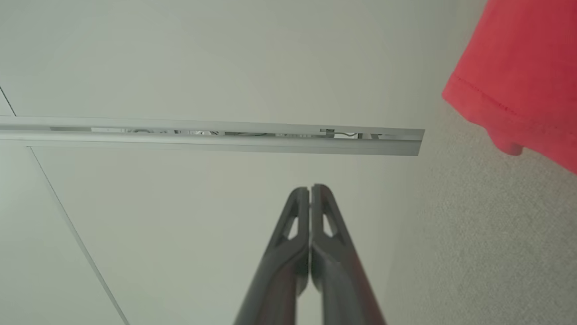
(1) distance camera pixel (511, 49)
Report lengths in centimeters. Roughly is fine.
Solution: 15 cm.
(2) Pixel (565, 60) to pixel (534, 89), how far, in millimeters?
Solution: 19 mm.
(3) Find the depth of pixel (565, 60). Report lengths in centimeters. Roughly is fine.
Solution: 12 cm.
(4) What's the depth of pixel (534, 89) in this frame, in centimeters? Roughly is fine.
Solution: 14 cm.
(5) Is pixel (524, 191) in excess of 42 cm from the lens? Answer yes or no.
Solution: No.
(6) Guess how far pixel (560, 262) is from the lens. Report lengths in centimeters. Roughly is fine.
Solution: 18 cm.
